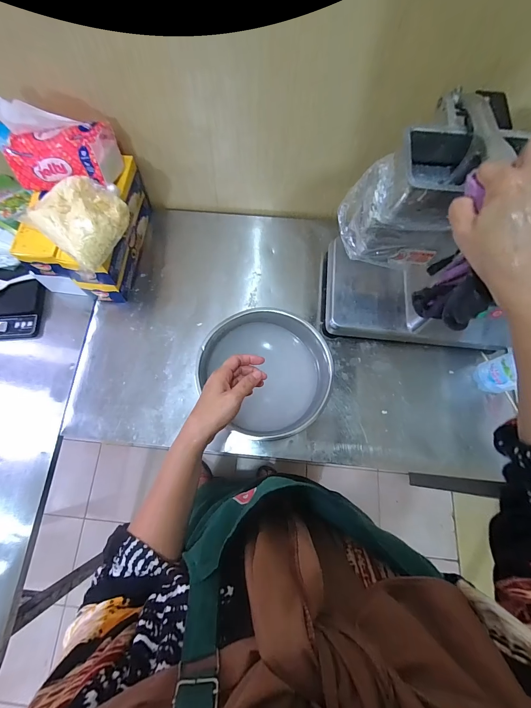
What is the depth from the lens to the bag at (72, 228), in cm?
57.1
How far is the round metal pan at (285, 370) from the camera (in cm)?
63.8
